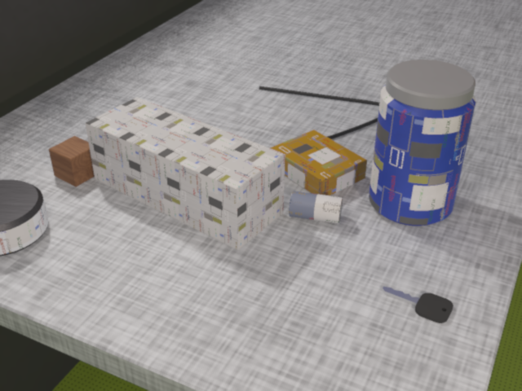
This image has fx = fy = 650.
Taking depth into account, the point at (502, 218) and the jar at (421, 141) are 14.1 cm apart.
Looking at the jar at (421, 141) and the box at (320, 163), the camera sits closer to the jar.
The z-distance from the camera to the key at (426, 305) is 55.1 cm.
